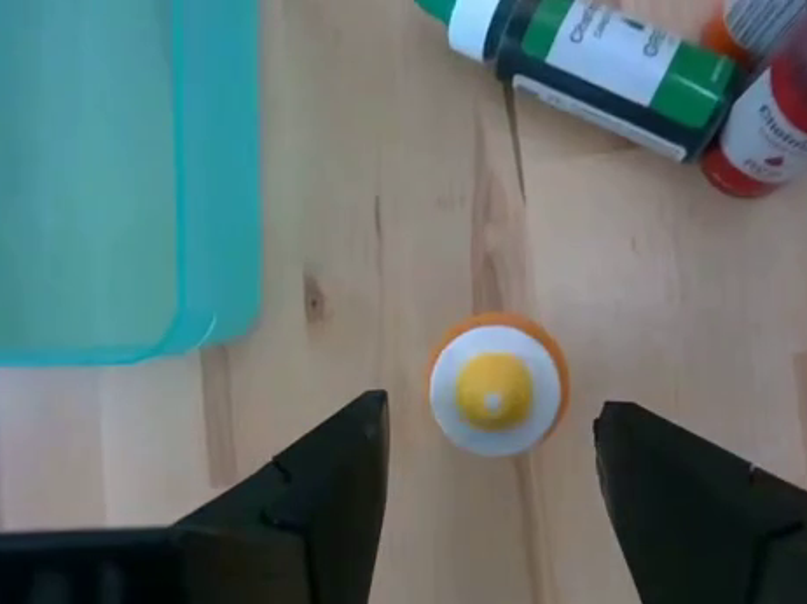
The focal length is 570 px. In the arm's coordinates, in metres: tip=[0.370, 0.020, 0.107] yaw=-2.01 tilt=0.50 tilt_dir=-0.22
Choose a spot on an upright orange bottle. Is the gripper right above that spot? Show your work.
Upright orange bottle: pixel (491, 388)
Going straight down, the gripper lands at: (498, 418)
Error right in the picture ≈ -0.001 m
Error up in the picture ≈ 0.006 m
Picture right, in the arm's axes = (cos(yaw), sin(yaw)) = (cos(-2.01), sin(-2.01)) = (-0.425, -0.905)
Picture up, in the arm's axes = (-sin(yaw), cos(yaw)) = (0.905, -0.425)
Move = error right * picture right + error up * picture up = -0.001 * (-0.425, -0.905) + 0.006 * (0.905, -0.425) = (0.006, -0.002) m
New position = tip + move = (0.370, 0.020) + (0.006, -0.002) = (0.376, 0.018) m
Distance to move = sqrt(0.006^2 + (-0.002)^2) = 0.006 m
Lined up (within 0.02 m)? 0.006 < 0.02, so yes
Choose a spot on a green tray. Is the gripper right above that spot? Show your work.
Green tray: pixel (58, 175)
Going straight down, the gripper lands at: (498, 418)
Error right in the picture ≈ -0.181 m
Error up in the picture ≈ 0.096 m
Picture right, in the arm's axes = (cos(yaw), sin(yaw)) = (cos(-2.01), sin(-2.01)) = (-0.425, -0.905)
Picture up, in the arm's axes = (-sin(yaw), cos(yaw)) = (0.905, -0.425)
Move = error right * picture right + error up * picture up = -0.181 * (-0.425, -0.905) + 0.096 * (0.905, -0.425) = (0.164, 0.123) m
New position = tip + move = (0.370, 0.020) + (0.164, 0.123) = (0.534, 0.143) m
Distance to move = sqrt(0.164^2 + 0.123^2) = 0.205 m
Lined up (within 0.02 m)? 0.205 >= 0.02, so no
